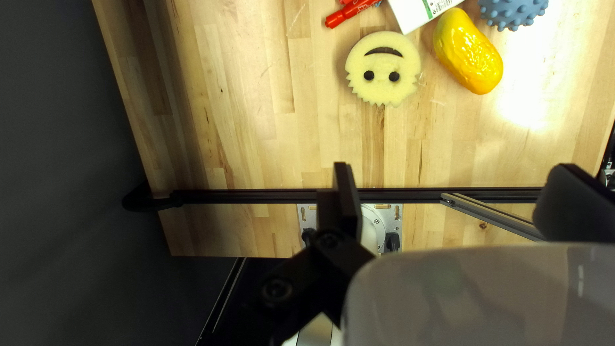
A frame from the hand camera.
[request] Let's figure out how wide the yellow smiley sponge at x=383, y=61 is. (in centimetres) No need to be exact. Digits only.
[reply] 10
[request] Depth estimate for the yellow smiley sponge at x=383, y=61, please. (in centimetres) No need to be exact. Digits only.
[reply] 47
